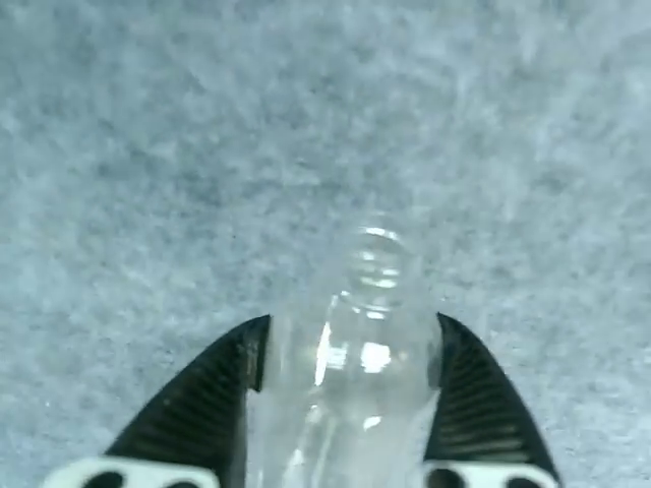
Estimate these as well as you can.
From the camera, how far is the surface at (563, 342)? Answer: 5 inches
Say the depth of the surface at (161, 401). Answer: 3 inches
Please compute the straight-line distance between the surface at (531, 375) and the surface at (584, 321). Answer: 1 inch
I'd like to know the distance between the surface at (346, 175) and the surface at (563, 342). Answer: 3 inches
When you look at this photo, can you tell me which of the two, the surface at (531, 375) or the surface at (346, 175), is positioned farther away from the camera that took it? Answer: the surface at (531, 375)
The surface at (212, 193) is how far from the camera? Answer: 4 inches
